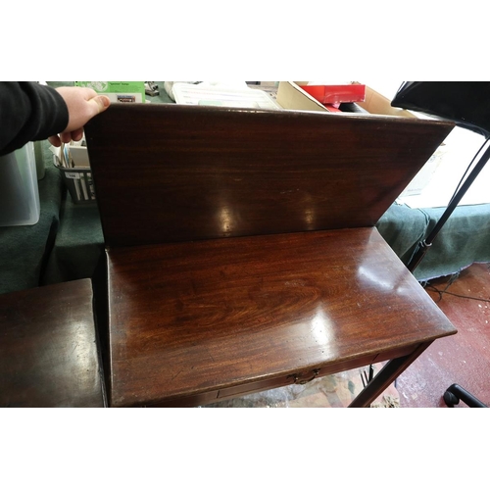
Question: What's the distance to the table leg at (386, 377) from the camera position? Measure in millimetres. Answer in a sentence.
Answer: The table leg at (386, 377) is at a depth of 897 millimetres.

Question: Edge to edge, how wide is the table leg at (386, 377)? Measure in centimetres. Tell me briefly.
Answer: Width-wise, the table leg at (386, 377) comes in at 4 centimetres.

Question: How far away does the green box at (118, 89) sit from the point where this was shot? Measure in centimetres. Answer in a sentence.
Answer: The distance between the lens and the green box at (118, 89) is 96 centimetres.

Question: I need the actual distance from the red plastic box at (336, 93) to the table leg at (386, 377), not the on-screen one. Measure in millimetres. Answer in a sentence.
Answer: Going straight from the red plastic box at (336, 93) to the table leg at (386, 377) covers 857 millimetres.

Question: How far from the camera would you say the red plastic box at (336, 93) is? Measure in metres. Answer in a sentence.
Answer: From the lens, the red plastic box at (336, 93) is about 1.14 metres away.

